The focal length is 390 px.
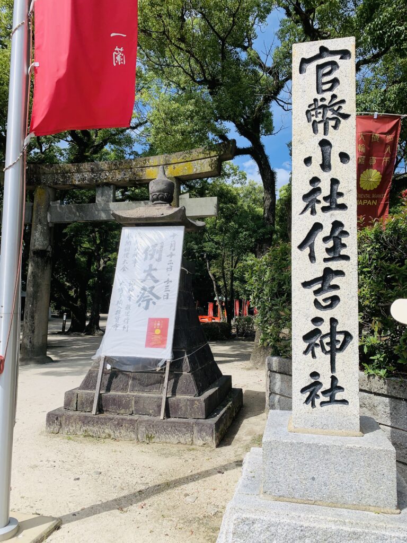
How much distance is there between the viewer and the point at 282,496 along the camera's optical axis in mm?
2410

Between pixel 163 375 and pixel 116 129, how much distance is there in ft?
37.5

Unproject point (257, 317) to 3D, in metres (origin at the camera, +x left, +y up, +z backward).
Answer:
(-0.72, -0.62, -5.18)

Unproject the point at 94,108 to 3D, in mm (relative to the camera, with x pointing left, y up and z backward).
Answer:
(829, 1234, -2939)

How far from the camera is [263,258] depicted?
5289 millimetres

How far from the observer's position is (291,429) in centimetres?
263

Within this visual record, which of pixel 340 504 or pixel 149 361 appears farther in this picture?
pixel 149 361

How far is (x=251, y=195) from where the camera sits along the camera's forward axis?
28.8 m

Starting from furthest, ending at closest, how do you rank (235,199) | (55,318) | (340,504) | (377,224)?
(55,318) > (235,199) > (377,224) > (340,504)

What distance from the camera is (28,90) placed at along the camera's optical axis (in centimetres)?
287

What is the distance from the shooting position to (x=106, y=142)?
14.4 meters

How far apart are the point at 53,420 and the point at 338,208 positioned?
13.8 feet

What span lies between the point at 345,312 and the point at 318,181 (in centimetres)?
96

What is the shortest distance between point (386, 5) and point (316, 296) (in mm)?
6263

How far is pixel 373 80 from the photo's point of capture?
9.07m

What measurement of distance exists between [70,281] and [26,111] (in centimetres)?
1792

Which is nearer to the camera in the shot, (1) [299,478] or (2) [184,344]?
(1) [299,478]

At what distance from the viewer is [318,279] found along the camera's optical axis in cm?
277

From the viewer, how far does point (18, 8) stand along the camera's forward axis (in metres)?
2.83

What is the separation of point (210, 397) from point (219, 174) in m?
5.62

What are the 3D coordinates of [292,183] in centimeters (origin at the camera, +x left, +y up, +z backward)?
(-67, 66, -292)

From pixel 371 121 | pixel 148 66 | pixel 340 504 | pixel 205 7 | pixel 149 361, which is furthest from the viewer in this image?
pixel 148 66

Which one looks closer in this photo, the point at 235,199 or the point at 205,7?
the point at 205,7
